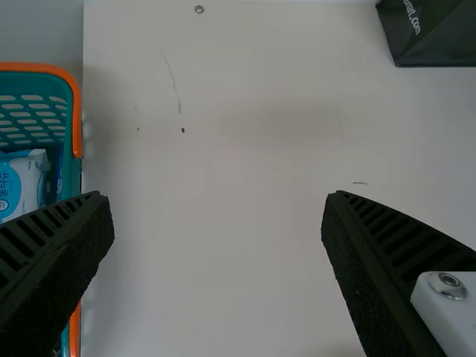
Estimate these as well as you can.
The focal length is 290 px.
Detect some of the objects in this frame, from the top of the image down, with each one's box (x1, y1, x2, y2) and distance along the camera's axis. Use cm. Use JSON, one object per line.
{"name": "black bag", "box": [376, 0, 476, 67], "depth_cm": 42.4}
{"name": "teal plastic basket", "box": [0, 62, 82, 357], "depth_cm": 39.2}
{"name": "blue white plastic package", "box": [0, 149, 49, 223], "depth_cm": 43.7}

